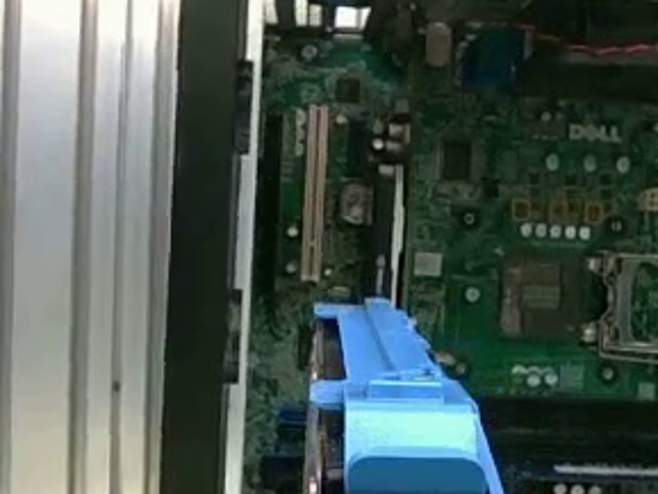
(1) Along the viewing direction, how far away is pixel 574,71? Round it. Spell it out.
Solution: thirty-three centimetres
(2) What distance separates pixel 315,33 from the camera? Round it. Spell it out.
Solution: forty-four centimetres
(3) Estimate the camera's range to pixel 486,208. Round it. Spell it out.
Solution: forty-five centimetres
